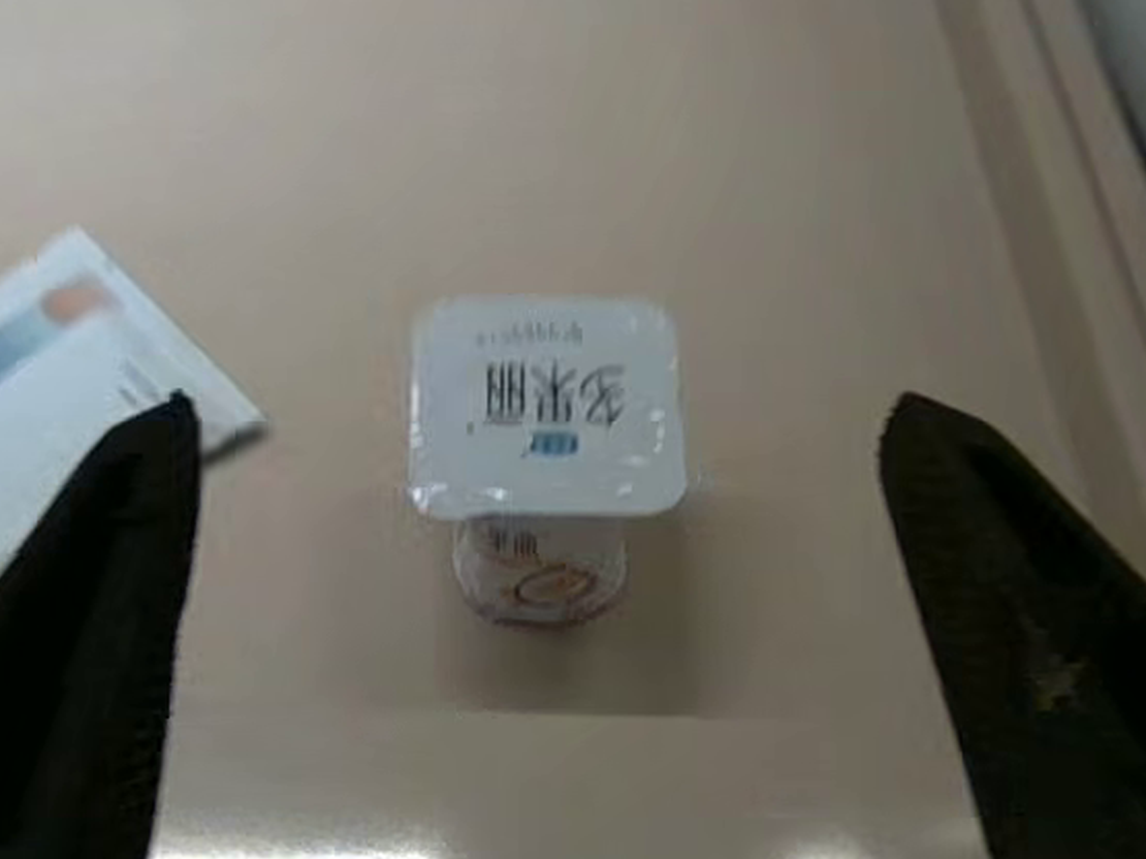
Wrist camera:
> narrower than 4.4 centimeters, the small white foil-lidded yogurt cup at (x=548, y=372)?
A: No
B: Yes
A: No
